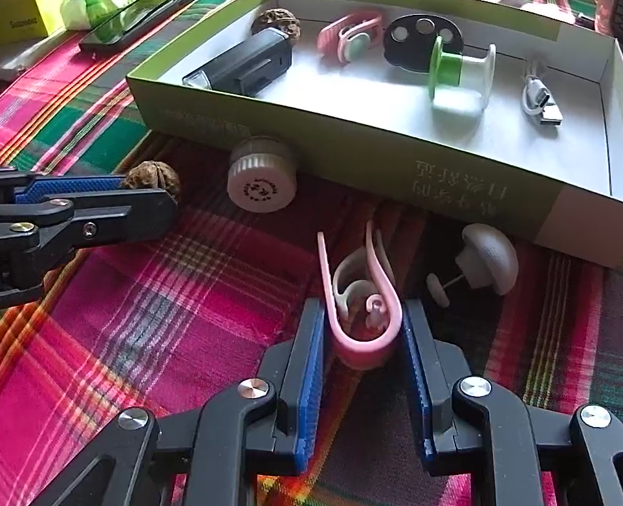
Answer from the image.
Using depth, how far is the spot at pixel x=96, y=105 from the spot at pixel x=311, y=501?
A: 15.6 cm B: 26.4 cm
B: 26.4 cm

Identify whichever of the spot at pixel x=554, y=118 and the spot at pixel x=311, y=501 lies farther from the camera.
A: the spot at pixel x=311, y=501 B: the spot at pixel x=554, y=118
B: the spot at pixel x=554, y=118

Please identify which of the spot at pixel x=96, y=105 and the spot at pixel x=502, y=52 is nearest the camera.
A: the spot at pixel x=96, y=105 B: the spot at pixel x=502, y=52
B: the spot at pixel x=502, y=52

Which is nearer to us in this shot, the spot at pixel x=490, y=187 or the spot at pixel x=565, y=167?
A: the spot at pixel x=565, y=167 B: the spot at pixel x=490, y=187
B: the spot at pixel x=490, y=187

What is the depth value of the spot at pixel x=50, y=379?
A: 13.0 cm B: 21.1 cm
A: 13.0 cm

